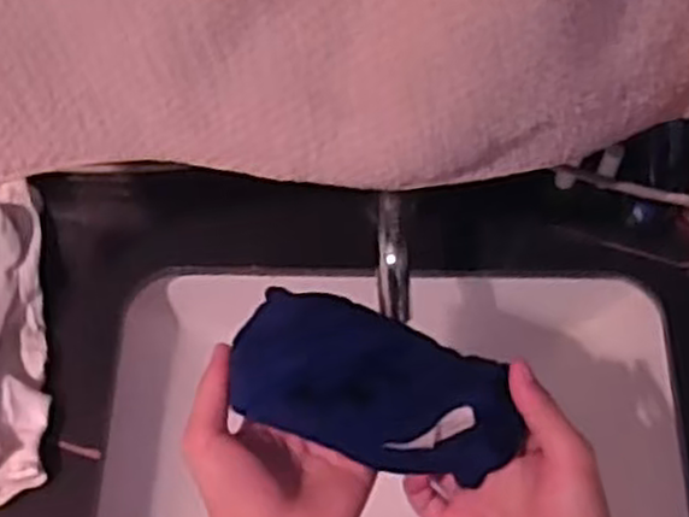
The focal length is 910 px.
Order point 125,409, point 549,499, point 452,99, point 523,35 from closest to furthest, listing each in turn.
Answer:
point 523,35 → point 452,99 → point 549,499 → point 125,409

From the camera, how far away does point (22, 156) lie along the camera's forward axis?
52.4 centimetres

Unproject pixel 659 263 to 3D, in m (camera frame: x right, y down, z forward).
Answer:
(0.257, 0.004, 0.732)

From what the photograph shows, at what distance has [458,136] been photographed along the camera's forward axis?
440mm

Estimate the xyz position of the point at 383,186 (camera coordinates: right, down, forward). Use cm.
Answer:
(2.1, -3.9, 49.4)

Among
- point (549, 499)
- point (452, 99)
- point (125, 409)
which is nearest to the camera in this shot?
point (452, 99)

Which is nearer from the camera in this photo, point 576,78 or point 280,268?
point 576,78

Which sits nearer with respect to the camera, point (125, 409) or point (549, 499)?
point (549, 499)

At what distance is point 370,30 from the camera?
40.6 cm

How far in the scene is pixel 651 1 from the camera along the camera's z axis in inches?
14.71

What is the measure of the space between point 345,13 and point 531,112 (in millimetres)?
99

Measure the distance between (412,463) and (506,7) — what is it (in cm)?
25.0

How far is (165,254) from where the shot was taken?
0.800m

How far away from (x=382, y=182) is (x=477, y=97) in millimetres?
95

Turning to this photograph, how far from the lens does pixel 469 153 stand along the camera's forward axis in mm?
455

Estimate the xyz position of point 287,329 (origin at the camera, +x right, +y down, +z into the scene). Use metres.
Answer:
(-0.031, 0.038, 0.492)

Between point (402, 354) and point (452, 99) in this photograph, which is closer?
point (452, 99)

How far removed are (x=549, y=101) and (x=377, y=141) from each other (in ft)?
0.296

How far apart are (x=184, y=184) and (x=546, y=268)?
12.49 inches

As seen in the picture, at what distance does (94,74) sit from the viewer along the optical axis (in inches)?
18.49

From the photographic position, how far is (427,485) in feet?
1.697

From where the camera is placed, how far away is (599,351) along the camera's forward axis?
0.797 m

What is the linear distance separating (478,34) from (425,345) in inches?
7.09
